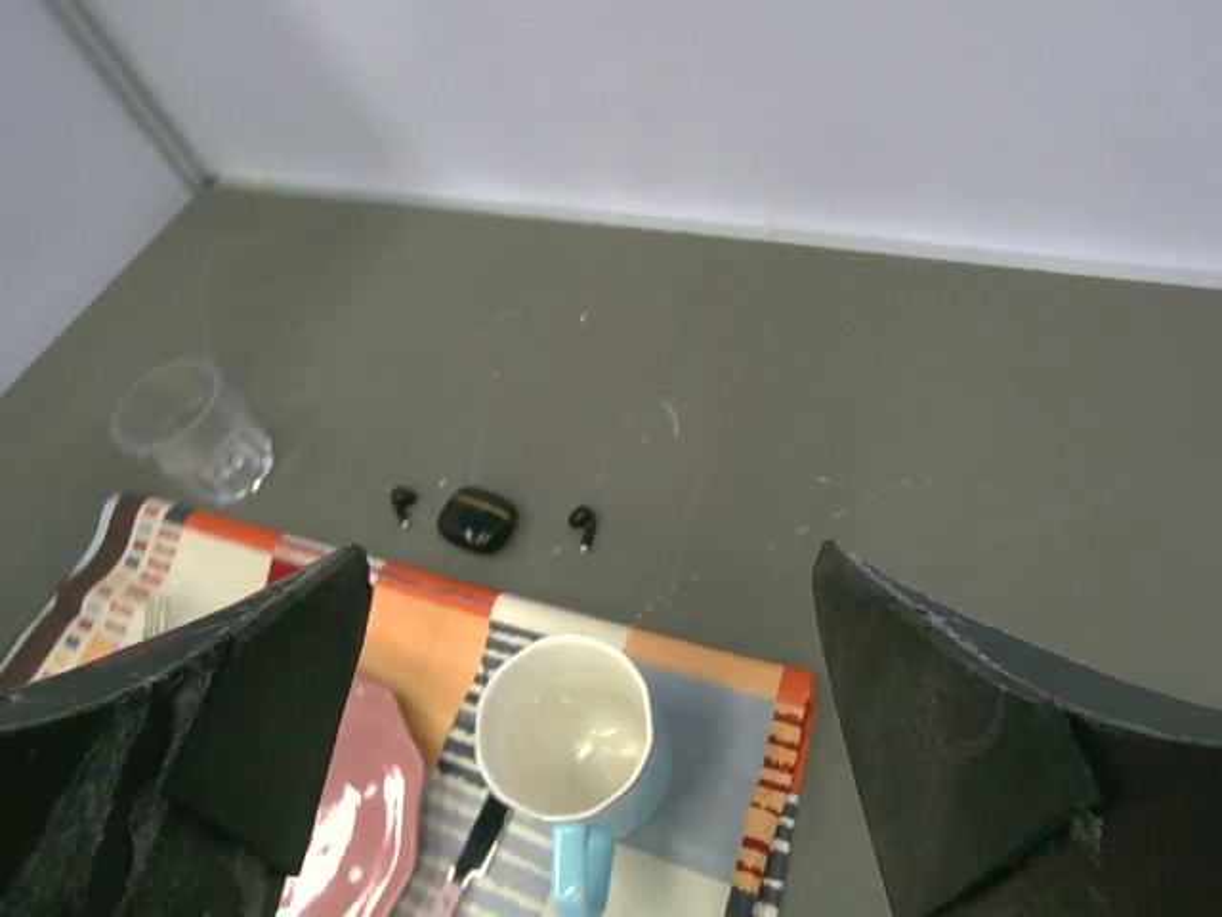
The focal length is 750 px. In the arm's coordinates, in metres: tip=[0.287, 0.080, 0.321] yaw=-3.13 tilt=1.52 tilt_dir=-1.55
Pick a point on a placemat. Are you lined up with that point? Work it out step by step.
Placemat: at (711, 854)
Where the gripper would land if it went straight down: (705, 845)
Gap right in the image: about 0.002 m
Gap up in the image: about -0.005 m
Image right, in the arm's axes = (cos(yaw), sin(yaw)) = (cos(-3.13), sin(-3.13)) = (-1.000, -0.012)
Image up, in the arm's axes = (-sin(yaw), cos(yaw)) = (0.012, -1.000)
Move = gap right * image right + gap up * image up = 0.002 * (-1.000, -0.012) + (-0.005) * (0.012, -1.000) = (-0.002, 0.005) m
Goal = tip + move = (0.287, 0.080) + (-0.002, 0.005) = (0.285, 0.085) m
Distance to move = sqrt((-0.002)^2 + 0.005^2) = 0.005 m
Lined up (within 0.02 m)? 0.005 < 0.02, so yes
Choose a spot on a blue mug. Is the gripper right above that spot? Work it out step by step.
Blue mug: at (569, 736)
Where the gripper would land if it went straight down: (705, 845)
Gap right in the image: about -0.068 m
Gap up in the image: about 0.052 m
Image right, in the arm's axes = (cos(yaw), sin(yaw)) = (cos(-3.13), sin(-3.13)) = (-1.000, -0.012)
Image up, in the arm's axes = (-sin(yaw), cos(yaw)) = (0.012, -1.000)
Move = gap right * image right + gap up * image up = -0.068 * (-1.000, -0.012) + 0.052 * (0.012, -1.000) = (0.069, -0.051) m
Goal = tip + move = (0.287, 0.080) + (0.069, -0.051) = (0.356, 0.029) m
Distance to move = sqrt(0.069^2 + (-0.051)^2) = 0.086 m
Lined up (within 0.02 m)? 0.086 >= 0.02, so no
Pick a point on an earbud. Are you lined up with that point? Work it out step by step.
Earbud: at (583, 520)
Where the gripper would land if it went straight down: (705, 845)
Gap right in the image: about -0.068 m
Gap up in the image: about 0.205 m
Image right, in the arm's axes = (cos(yaw), sin(yaw)) = (cos(-3.13), sin(-3.13)) = (-1.000, -0.012)
Image up, in the arm's axes = (-sin(yaw), cos(yaw)) = (0.012, -1.000)
Move = gap right * image right + gap up * image up = -0.068 * (-1.000, -0.012) + 0.205 * (0.012, -1.000) = (0.070, -0.204) m
Goal = tip + move = (0.287, 0.080) + (0.070, -0.204) = (0.357, -0.124) m
Distance to move = sqrt(0.070^2 + (-0.204)^2) = 0.216 m
Lined up (within 0.02 m)? 0.216 >= 0.02, so no
